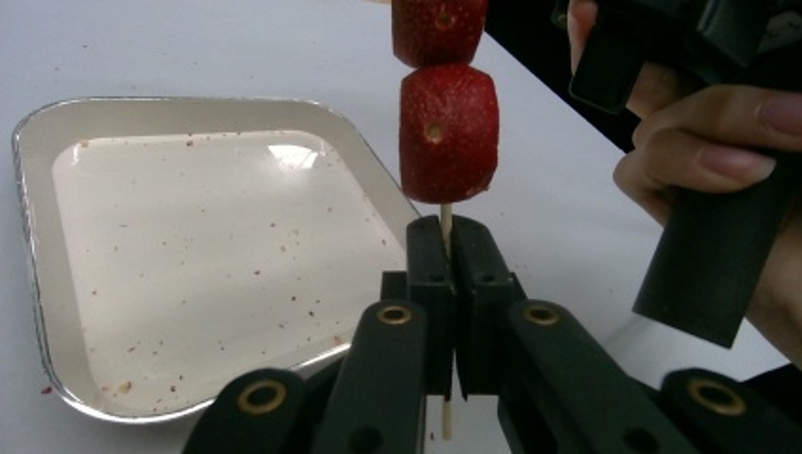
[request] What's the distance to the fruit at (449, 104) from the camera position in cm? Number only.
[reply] 7.9
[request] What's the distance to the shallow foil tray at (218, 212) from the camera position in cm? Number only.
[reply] 18.4
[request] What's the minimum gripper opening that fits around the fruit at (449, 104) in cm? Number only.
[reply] 2.0
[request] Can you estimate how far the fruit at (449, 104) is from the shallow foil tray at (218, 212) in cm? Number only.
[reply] 14.0
